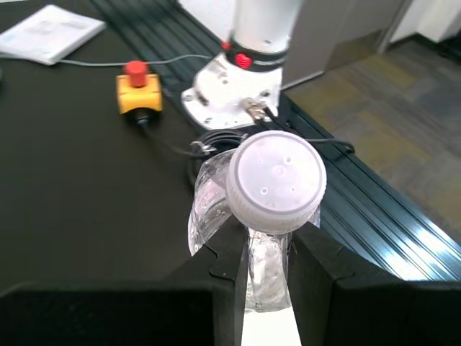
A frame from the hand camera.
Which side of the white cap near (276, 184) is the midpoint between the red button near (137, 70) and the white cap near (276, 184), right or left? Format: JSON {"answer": "left"}
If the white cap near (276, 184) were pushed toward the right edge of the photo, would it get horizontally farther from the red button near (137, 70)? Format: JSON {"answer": "yes"}
